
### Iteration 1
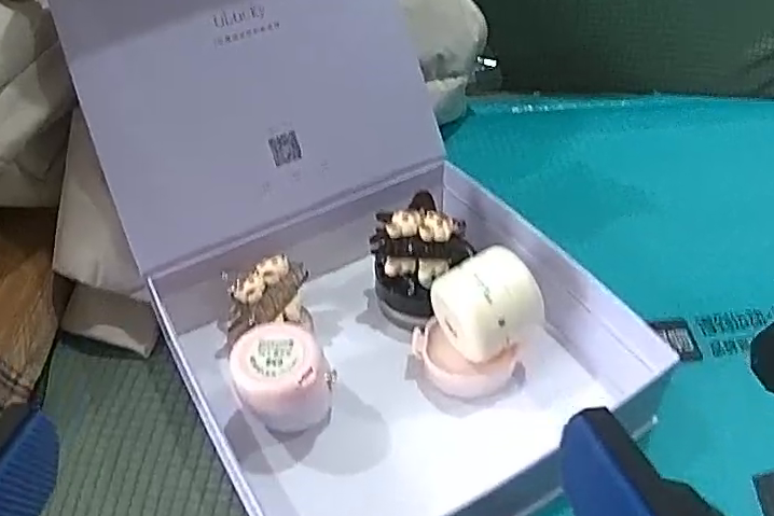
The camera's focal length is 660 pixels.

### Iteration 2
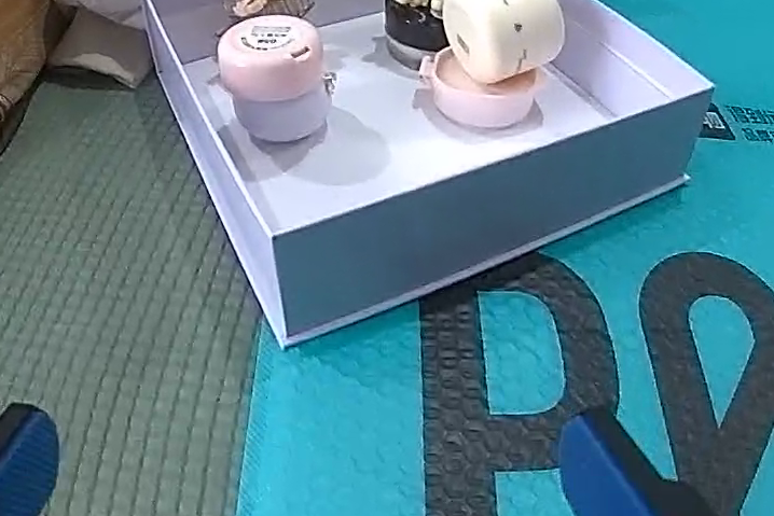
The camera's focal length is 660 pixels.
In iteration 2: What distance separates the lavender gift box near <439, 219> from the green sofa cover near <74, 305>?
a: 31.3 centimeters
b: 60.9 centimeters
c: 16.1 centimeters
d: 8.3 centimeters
c

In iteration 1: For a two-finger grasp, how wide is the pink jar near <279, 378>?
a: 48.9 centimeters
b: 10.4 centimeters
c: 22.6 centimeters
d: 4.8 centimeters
d

